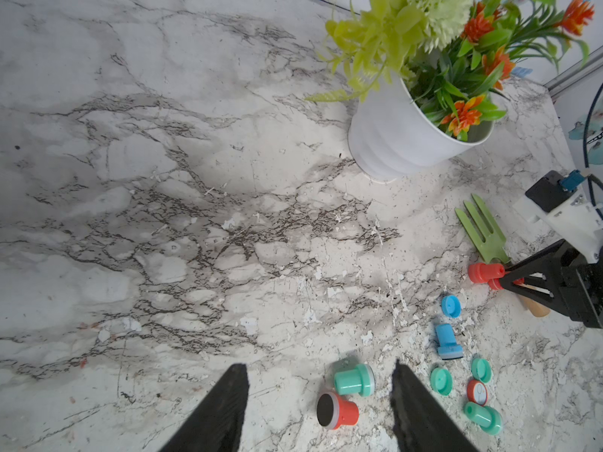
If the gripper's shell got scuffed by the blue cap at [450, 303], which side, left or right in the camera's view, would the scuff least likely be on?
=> left
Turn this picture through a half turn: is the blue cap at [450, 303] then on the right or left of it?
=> left
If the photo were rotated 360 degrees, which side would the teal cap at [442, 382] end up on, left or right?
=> right
